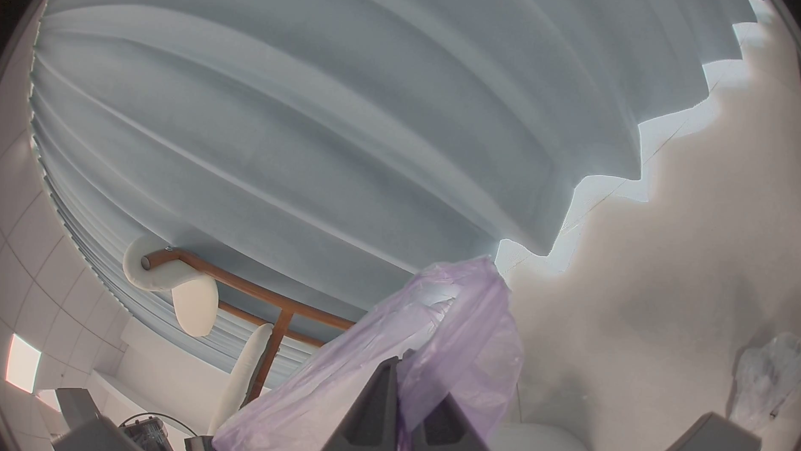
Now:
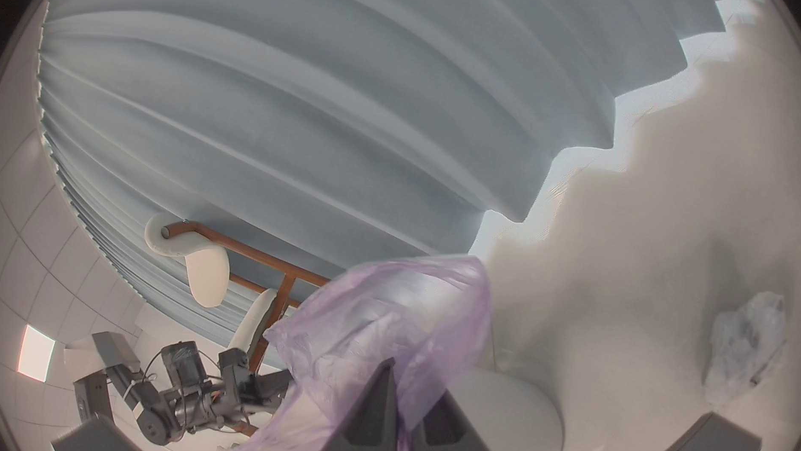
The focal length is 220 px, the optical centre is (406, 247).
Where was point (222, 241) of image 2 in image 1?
[209, 271]
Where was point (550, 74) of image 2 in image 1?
[581, 99]
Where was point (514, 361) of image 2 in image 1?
[540, 402]
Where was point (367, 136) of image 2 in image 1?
[376, 159]
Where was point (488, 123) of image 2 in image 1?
[514, 149]
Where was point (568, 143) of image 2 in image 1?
[591, 170]
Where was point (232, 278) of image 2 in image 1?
[225, 308]
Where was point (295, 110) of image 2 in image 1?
[294, 126]
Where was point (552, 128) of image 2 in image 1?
[576, 154]
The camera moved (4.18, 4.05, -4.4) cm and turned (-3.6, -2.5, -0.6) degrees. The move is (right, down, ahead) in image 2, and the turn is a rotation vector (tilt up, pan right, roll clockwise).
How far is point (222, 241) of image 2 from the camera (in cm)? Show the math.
In image 1: (209, 271)
Lens distortion: too large to triangulate
Depth ≈ 45.7 cm
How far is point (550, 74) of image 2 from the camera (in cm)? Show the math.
In image 1: (581, 99)
Lens distortion: too large to triangulate
Depth ≈ 24.2 cm
